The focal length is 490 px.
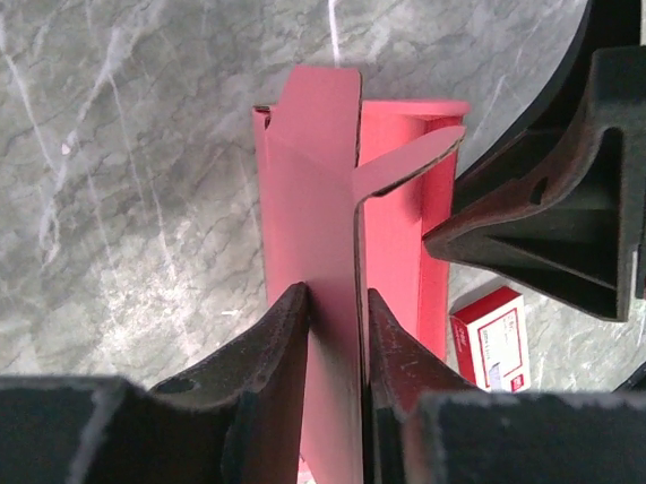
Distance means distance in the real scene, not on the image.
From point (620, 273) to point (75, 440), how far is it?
15.2 cm

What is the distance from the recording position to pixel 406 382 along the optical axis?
0.251 feet

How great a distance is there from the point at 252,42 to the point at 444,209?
10.0 centimetres

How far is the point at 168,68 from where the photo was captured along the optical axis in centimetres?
16.8

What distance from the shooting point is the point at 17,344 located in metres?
0.179

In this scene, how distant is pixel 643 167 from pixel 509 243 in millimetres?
70

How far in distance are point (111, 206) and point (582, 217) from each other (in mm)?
157

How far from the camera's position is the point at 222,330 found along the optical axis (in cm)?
20.9

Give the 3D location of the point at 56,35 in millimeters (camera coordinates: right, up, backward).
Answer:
(-81, 63, -153)

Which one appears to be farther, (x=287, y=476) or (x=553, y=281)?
(x=553, y=281)

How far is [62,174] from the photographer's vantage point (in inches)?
6.56

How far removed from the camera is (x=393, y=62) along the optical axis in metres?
0.198

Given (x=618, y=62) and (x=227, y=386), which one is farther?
(x=618, y=62)

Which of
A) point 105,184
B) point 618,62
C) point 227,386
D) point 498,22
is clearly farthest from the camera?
point 498,22

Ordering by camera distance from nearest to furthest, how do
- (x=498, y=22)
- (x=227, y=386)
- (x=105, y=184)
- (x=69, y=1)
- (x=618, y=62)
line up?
(x=227, y=386) < (x=618, y=62) < (x=69, y=1) < (x=105, y=184) < (x=498, y=22)

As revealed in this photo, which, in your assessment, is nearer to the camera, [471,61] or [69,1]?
[69,1]

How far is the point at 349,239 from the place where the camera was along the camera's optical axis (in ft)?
0.381

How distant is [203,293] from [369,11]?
0.422 ft

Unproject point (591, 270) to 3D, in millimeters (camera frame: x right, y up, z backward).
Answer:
(88, -9, -153)

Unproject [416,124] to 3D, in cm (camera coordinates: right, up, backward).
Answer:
(3.9, 4.9, -20.1)

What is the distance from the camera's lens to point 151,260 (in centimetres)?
18.7

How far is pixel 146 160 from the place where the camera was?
0.175 metres

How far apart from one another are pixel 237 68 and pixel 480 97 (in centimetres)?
11.2
